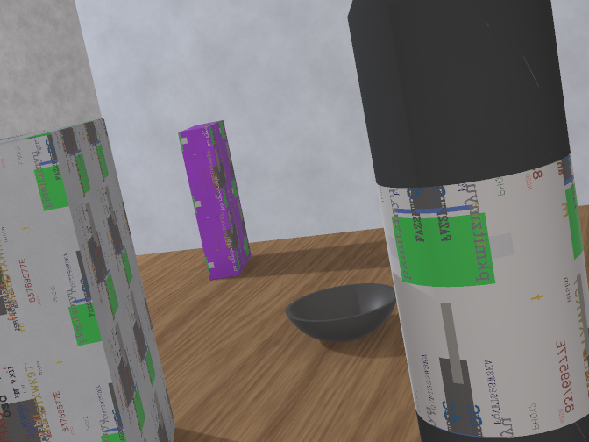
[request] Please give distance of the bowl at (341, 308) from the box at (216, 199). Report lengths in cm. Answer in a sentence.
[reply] The distance is about 26.5 centimeters.
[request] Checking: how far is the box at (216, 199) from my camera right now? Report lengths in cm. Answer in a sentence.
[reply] It's 88.8 centimeters away.
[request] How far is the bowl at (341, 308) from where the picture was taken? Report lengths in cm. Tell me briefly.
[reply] Looks like 67.7 centimeters.
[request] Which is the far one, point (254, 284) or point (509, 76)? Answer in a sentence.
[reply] Point (254, 284) lies farther out.
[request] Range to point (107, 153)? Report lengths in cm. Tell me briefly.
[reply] 47.4 centimeters from the camera.
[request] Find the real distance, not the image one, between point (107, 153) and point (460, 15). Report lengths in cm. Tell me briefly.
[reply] 24.0 centimeters
